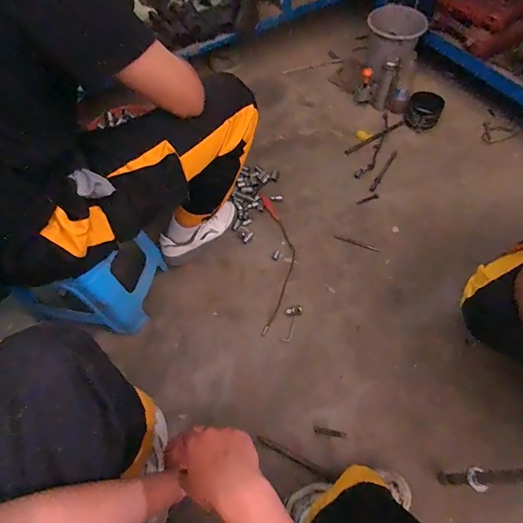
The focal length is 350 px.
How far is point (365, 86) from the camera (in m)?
1.399
